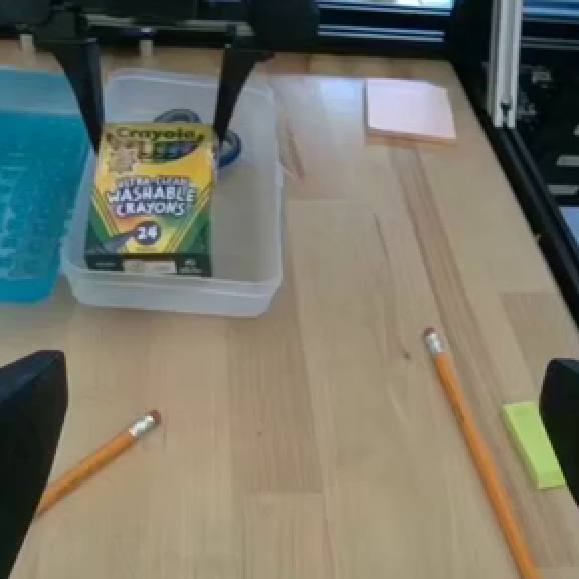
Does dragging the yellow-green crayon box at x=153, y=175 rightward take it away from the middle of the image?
no

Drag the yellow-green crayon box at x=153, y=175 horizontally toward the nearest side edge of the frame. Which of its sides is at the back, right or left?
right

